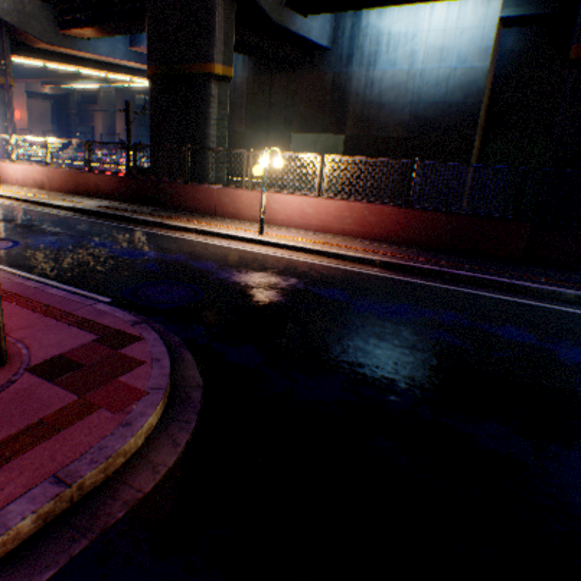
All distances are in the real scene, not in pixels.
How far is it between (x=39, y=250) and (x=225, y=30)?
10.7 m

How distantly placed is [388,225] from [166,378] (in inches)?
372

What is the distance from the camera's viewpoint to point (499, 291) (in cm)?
1042

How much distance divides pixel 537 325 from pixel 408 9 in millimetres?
18656

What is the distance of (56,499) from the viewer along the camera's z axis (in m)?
3.34

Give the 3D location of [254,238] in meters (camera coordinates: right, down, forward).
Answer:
(-1.05, -1.46, 12.85)

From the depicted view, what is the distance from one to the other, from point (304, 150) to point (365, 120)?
350cm

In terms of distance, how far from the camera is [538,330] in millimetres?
8434

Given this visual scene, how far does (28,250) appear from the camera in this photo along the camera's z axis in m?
10.6

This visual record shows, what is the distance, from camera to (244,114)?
26337 mm

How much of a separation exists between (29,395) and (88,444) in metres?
1.13

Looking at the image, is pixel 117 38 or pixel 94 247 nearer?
pixel 94 247

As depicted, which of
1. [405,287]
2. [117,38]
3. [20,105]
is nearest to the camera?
[405,287]

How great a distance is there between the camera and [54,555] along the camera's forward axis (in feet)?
10.1

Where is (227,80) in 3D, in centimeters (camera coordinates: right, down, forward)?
(-242, -792, 1704)

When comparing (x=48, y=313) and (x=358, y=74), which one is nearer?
(x=48, y=313)

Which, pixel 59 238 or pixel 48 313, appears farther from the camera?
pixel 59 238

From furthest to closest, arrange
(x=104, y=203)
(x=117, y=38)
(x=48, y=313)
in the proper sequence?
1. (x=117, y=38)
2. (x=104, y=203)
3. (x=48, y=313)

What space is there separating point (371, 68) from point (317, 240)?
13832 millimetres

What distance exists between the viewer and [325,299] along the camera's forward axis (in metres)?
9.01

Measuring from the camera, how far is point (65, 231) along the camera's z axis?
12.8 meters

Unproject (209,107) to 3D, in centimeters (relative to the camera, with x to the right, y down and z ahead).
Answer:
(-300, -674, 1661)

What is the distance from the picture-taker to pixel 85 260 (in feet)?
33.3
